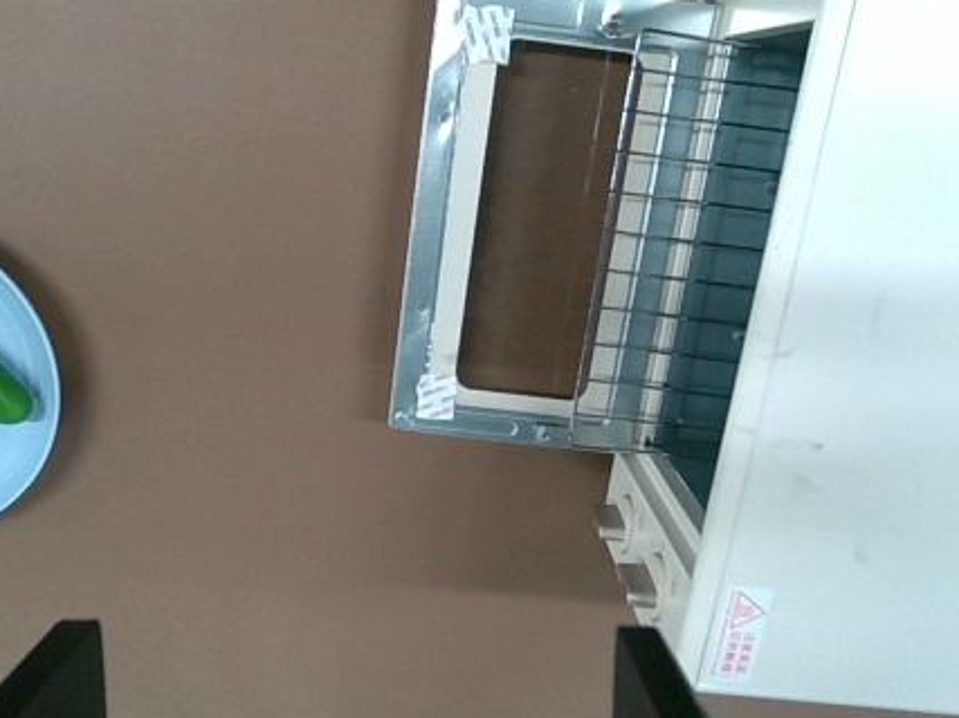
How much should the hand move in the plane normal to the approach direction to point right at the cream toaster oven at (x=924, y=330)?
Right: 9.0 in and up: 0.9 in.
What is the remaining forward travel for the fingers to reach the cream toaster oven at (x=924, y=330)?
9.3 in.
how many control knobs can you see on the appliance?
two
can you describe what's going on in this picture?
a white toaster oven sits on the right with its door open and a wire rack partly pulled out, all on a plain brown surface. at the left edge there's part of a light blue plate with something green on it. two dark gripper fingers poke in from the bottom.
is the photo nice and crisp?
not really, it's a bit soft and grainy, though the main things are still easy to make out.
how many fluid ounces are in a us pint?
16 fluid ounces
